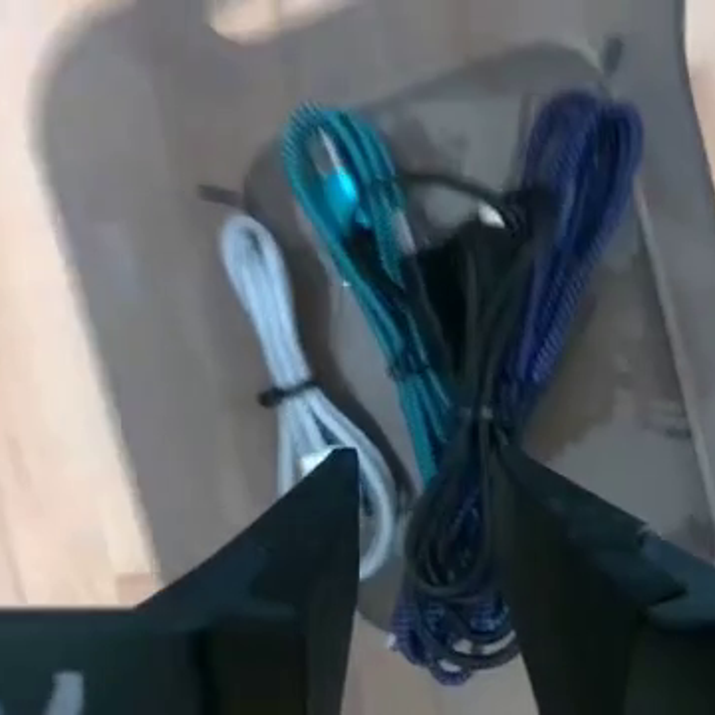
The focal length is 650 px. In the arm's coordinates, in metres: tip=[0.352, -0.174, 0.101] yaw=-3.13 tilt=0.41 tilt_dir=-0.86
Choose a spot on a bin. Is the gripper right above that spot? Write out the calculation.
Bin: at (118, 296)
Going straight down, the gripper lands at: (477, 417)
Gap right in the image: about -0.137 m
Gap up in the image: about 0.036 m
Image right, in the arm's axes = (cos(yaw), sin(yaw)) = (cos(-3.13), sin(-3.13)) = (-1.000, -0.012)
Image up, in the arm's axes = (-sin(yaw), cos(yaw)) = (0.012, -1.000)
Move = gap right * image right + gap up * image up = -0.137 * (-1.000, -0.012) + 0.036 * (0.012, -1.000) = (0.137, -0.034) m
Goal = tip + move = (0.352, -0.174) + (0.137, -0.034) = (0.489, -0.208) m
Length of the move = sqrt(0.137^2 + (-0.034)^2) = 0.141 m
Lined up (within 0.02 m)? 0.141 >= 0.02, so no
